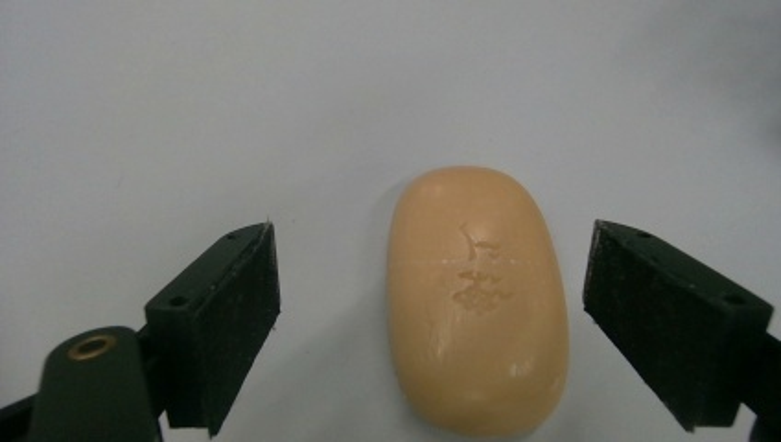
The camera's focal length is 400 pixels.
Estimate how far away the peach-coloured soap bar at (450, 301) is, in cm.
12.7
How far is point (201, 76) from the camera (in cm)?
20.1
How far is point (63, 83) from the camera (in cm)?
19.9
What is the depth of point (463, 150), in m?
0.177
